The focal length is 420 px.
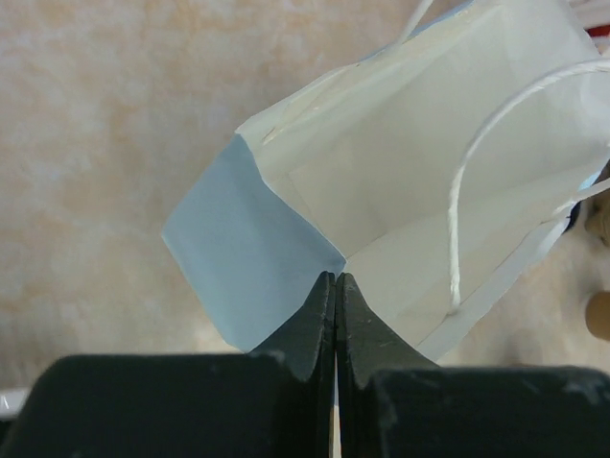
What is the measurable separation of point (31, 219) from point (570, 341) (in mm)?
640

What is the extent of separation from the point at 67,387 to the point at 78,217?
390mm

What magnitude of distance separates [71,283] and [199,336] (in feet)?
0.390

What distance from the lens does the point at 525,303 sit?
51.9 cm

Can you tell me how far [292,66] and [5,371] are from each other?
382 millimetres

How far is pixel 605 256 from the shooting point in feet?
1.866

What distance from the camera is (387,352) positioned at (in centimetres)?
7.8

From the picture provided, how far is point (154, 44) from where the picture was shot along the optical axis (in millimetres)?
407

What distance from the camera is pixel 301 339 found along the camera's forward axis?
8.6 cm

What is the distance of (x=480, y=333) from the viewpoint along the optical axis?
49.7cm

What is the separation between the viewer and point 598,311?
1.704ft

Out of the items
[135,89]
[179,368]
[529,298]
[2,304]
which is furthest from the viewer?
[529,298]

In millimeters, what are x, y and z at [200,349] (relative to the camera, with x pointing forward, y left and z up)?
(400, 98, -114)

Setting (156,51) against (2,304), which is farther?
(156,51)

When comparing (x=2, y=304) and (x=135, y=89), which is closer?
(x=2, y=304)

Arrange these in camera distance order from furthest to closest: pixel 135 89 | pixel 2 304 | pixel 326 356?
pixel 135 89 → pixel 2 304 → pixel 326 356

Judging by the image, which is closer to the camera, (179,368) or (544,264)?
(179,368)

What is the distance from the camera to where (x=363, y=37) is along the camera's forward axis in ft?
1.555

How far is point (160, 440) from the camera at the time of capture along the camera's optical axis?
3.0 centimetres

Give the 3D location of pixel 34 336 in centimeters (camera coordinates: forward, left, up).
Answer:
(36.3, 22.6, -9.0)

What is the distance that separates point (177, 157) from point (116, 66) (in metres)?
0.098

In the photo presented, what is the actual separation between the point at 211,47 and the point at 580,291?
1.853 ft

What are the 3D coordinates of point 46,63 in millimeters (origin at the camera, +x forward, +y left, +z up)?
(379, 227, 145)
